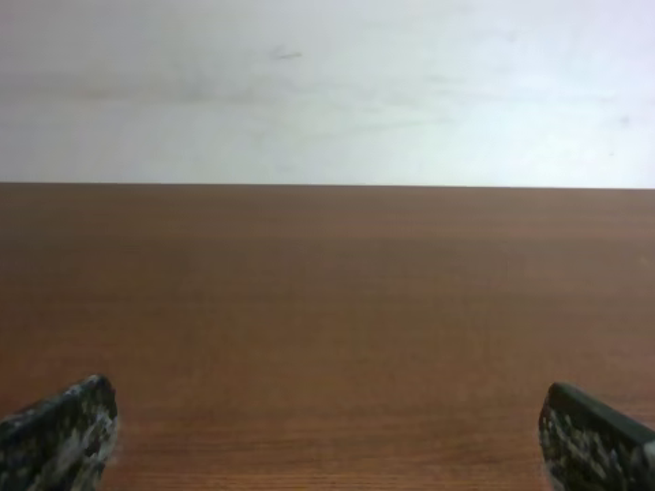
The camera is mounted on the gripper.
Query: Estimate the camera's range to the scuffed white wall at (x=336, y=82). Roughly is fine. Reply in plain English.
Result: The scuffed white wall at (x=336, y=82) lies at roughly 554 millimetres from the camera.
Query: Length of the straight line joining the scuffed white wall at (x=336, y=82) and the point at (x=564, y=304)? Roughly is fine. Reply in plain English.
Result: Measured point to point, the scuffed white wall at (x=336, y=82) and the point at (x=564, y=304) are 364 millimetres apart.
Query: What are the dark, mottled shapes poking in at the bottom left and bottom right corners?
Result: They look like the fingers of the gripper.
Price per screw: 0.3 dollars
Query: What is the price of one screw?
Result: One screw costs 0.3 dollars.
Query: Which one is more in the foreground, the point at (x=269, y=453) or the point at (x=280, y=111)? Reply in plain English.
Result: Of the point at (x=269, y=453) and the point at (x=280, y=111), the shallower in depth is the point at (x=269, y=453).
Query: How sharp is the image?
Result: Slightly soft and grainy
Query: Find the depth of the point at (x=90, y=126). Roughly is fine. Reply in plain English.
Result: Measured from the camera, the point at (x=90, y=126) is 581 millimetres away.
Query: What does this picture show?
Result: It shows a bare brown wood-grain surface in front of a pale, marked wall, with two dark mottled gripper fingers at the lower corners.
